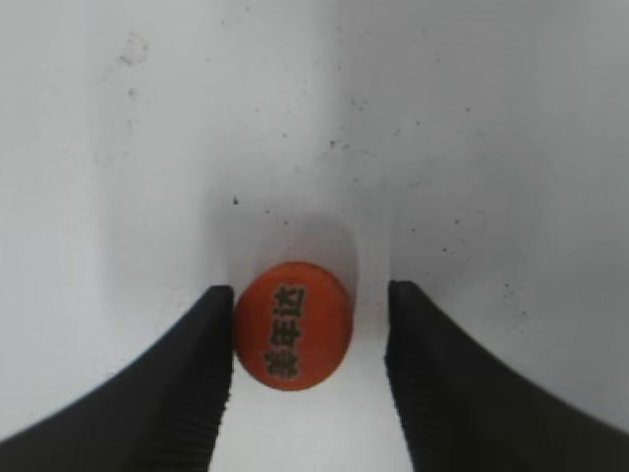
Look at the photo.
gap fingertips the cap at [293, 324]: 13 mm.
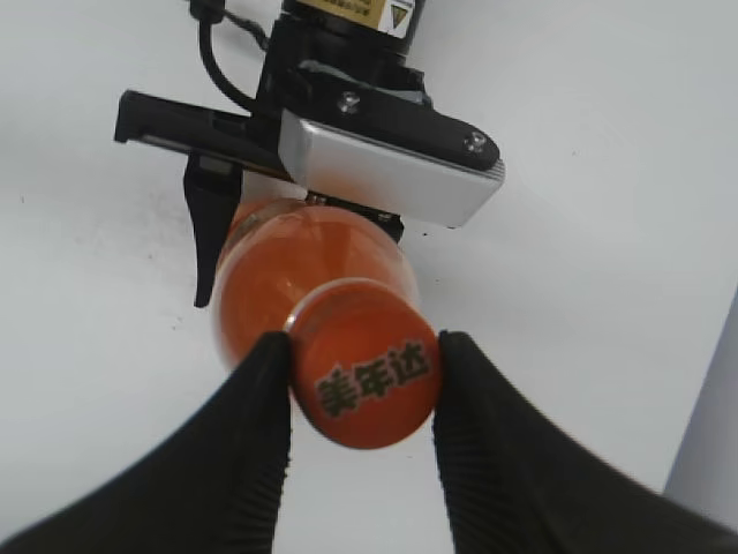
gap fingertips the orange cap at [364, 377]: 18 mm.
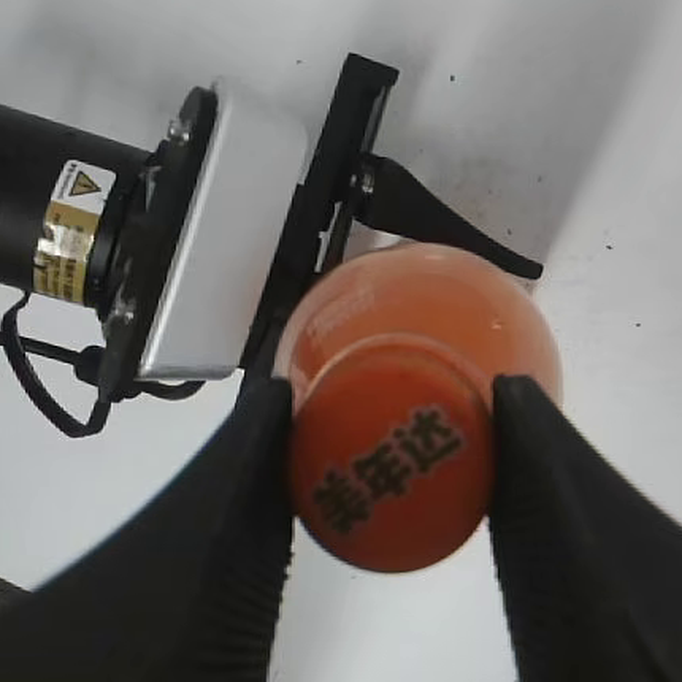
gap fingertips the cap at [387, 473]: 15 mm.
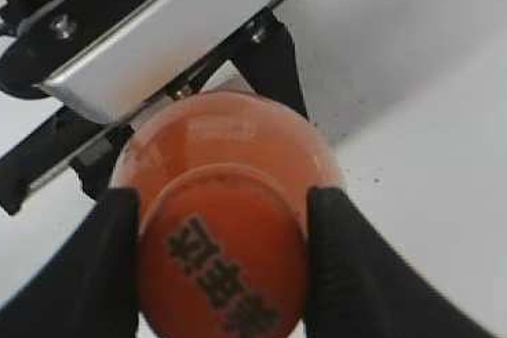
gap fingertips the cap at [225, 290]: 17 mm.
